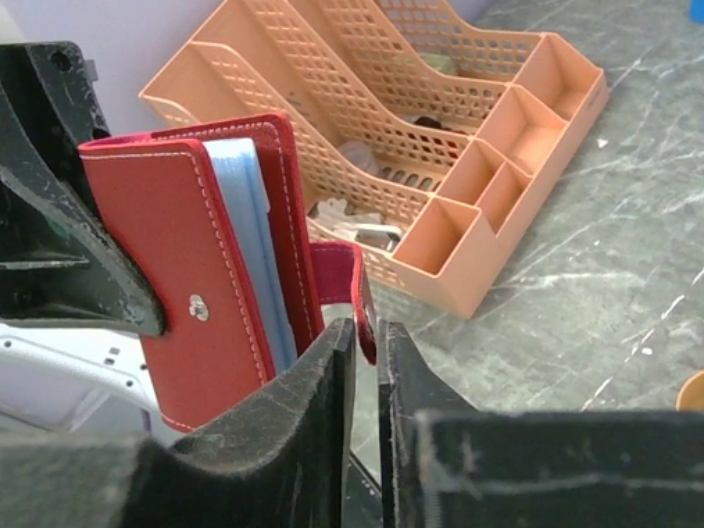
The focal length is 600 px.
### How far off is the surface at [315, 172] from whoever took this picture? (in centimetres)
76.9cm

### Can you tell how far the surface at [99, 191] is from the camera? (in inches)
7.9in

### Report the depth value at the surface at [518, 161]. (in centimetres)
67.7cm

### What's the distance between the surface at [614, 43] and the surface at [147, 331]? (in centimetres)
72.9cm

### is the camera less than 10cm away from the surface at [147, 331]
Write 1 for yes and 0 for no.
0

